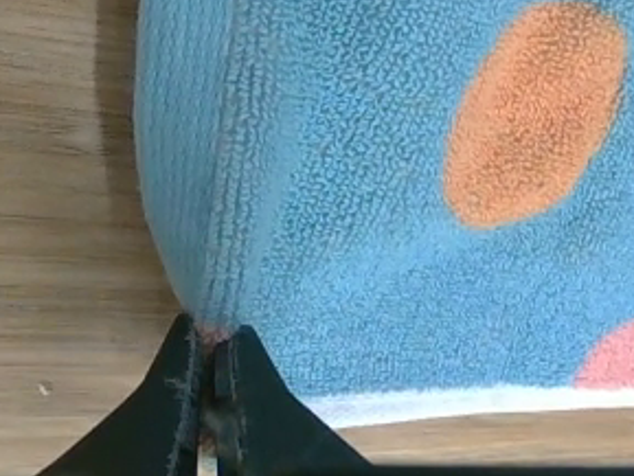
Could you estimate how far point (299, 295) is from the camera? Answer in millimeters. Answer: About 158mm.
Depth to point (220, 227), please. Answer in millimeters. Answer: About 144mm.
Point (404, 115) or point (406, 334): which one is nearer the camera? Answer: Point (404, 115).
